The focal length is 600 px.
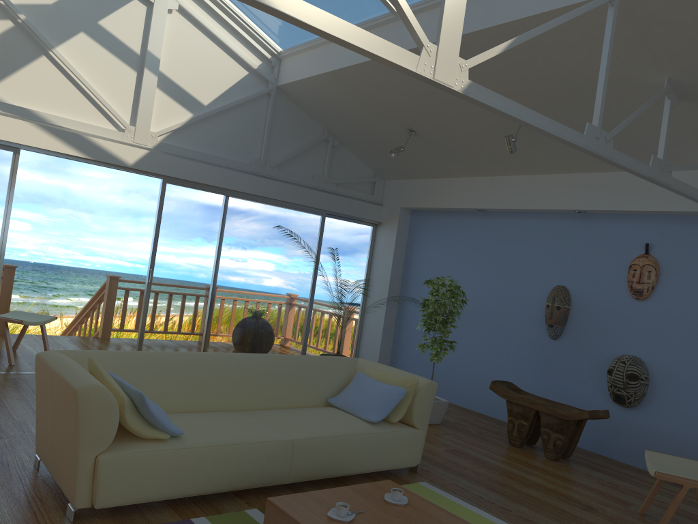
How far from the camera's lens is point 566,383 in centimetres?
581

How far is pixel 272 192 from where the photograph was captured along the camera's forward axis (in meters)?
6.78

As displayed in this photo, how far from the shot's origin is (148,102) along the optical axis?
5.88 meters

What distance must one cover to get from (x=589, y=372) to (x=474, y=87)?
12.1 feet

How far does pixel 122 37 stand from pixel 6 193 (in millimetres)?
1803

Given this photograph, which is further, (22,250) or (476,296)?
(22,250)

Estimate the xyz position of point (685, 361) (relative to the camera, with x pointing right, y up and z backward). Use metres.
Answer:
(2.79, -0.83, -5.01)

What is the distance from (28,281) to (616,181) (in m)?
10.3

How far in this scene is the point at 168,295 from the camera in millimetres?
6193

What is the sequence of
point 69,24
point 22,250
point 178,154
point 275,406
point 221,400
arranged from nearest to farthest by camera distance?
point 221,400 → point 275,406 → point 69,24 → point 178,154 → point 22,250

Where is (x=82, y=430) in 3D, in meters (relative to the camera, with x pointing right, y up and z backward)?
(-1.22, -0.77, -2.76)

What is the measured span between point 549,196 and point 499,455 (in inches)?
101

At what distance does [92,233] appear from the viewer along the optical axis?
38.9 ft

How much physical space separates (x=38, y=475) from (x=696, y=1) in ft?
15.0

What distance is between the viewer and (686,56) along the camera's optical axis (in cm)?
393

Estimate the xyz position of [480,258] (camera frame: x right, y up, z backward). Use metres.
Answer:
(1.47, 0.03, -6.79)

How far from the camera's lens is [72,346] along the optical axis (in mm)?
6999

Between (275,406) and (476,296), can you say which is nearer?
(275,406)

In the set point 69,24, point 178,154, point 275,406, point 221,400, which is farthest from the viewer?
point 178,154

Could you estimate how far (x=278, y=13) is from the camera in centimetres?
223

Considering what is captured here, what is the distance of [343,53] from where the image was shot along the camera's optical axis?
19.2 ft

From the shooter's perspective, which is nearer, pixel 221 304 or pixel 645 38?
pixel 645 38

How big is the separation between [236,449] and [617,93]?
3.69m
